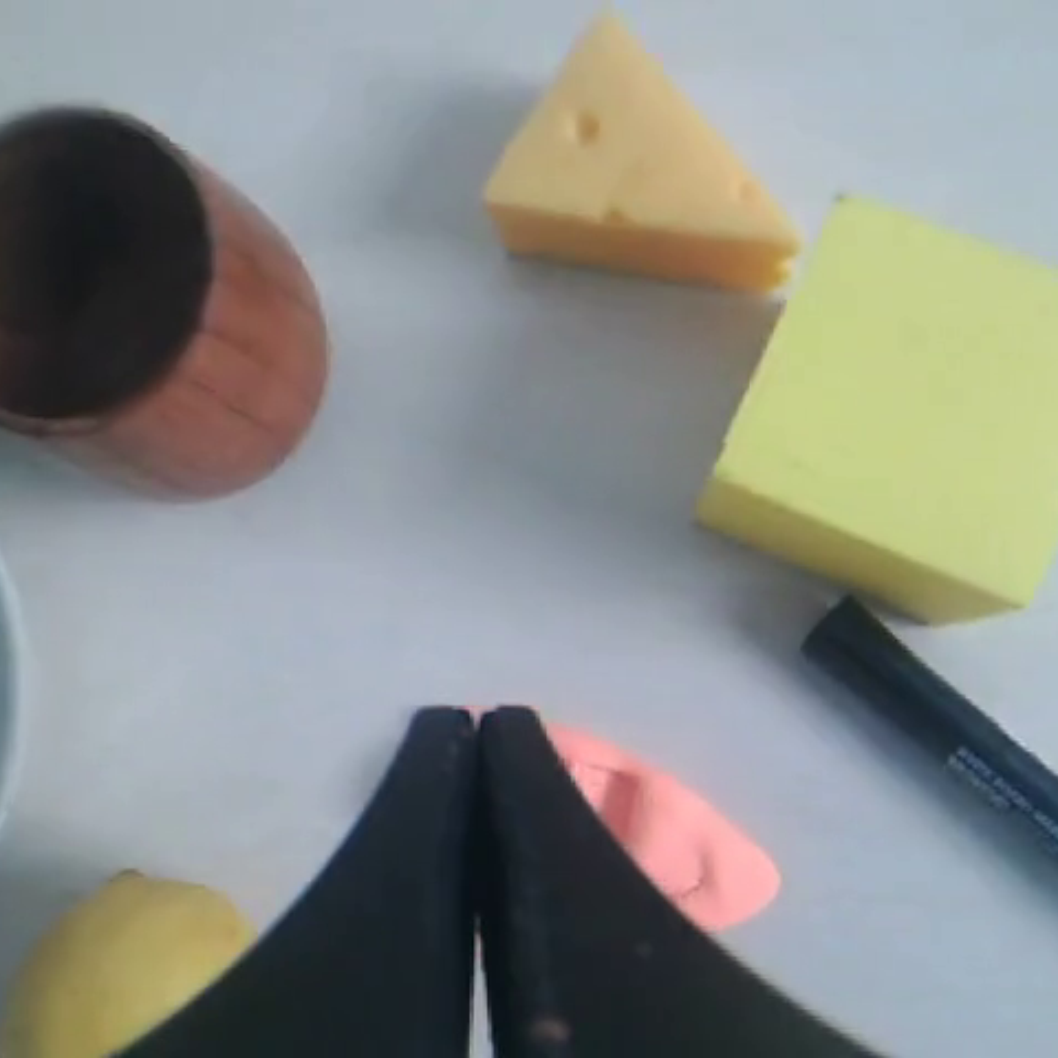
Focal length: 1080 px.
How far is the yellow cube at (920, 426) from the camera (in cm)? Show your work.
Physical size ≈ 7.5 cm
Opposite edges: (852, 584), (998, 249)
Apparent size = √((998 - 852)² + (584 - 249)²) = 365 px
Distance from the camera = focal length × physical size / apparent size = 1080 × 7.5 / 365 = 22.2 cm
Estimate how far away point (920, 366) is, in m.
0.20
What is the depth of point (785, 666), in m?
0.26
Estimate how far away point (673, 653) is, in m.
0.26
